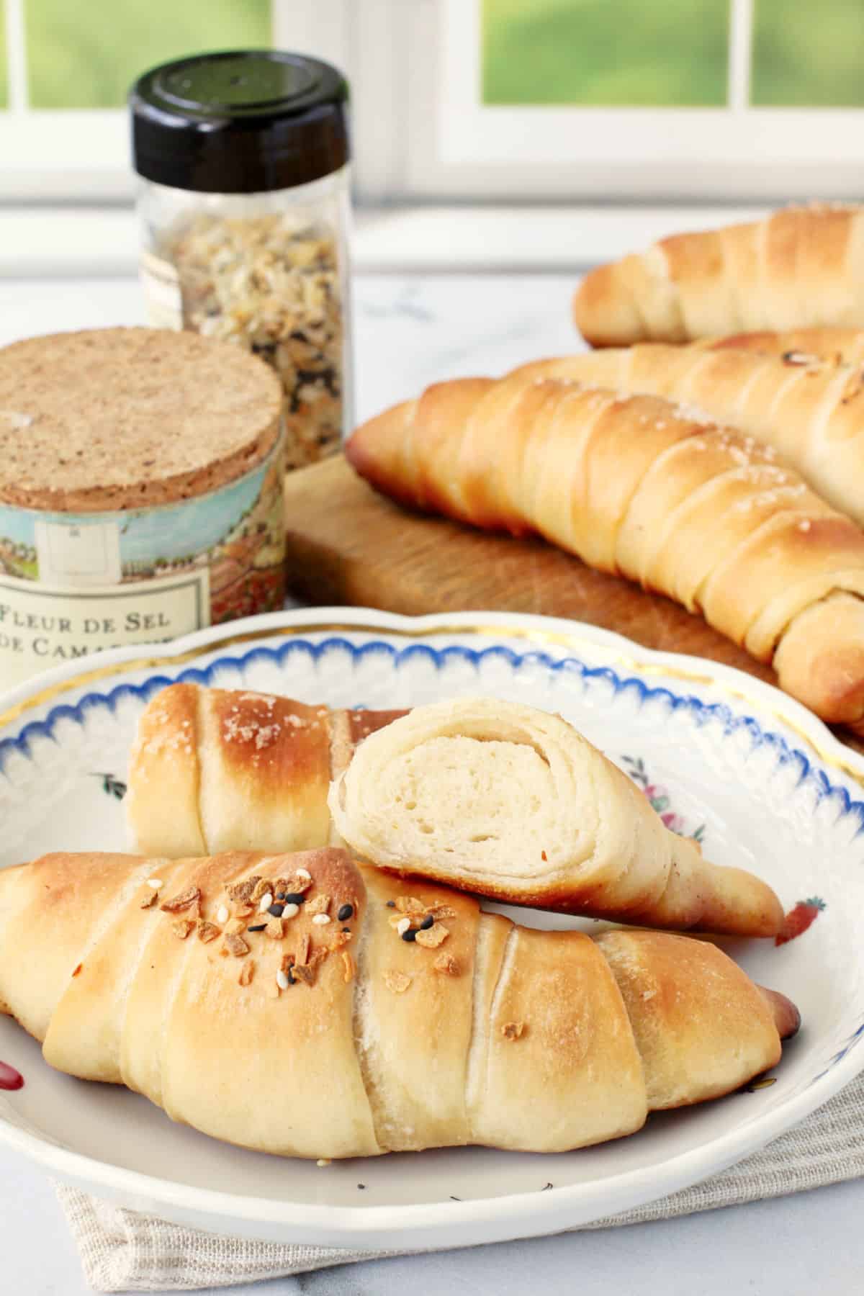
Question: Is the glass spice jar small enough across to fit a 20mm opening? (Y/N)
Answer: N

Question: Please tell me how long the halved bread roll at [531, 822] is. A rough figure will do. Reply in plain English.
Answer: I'd guess 84mm.

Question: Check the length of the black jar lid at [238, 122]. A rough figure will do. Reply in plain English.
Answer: I'd put the black jar lid at [238, 122] at 51mm.

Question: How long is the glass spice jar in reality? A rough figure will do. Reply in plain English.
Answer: About 103mm.

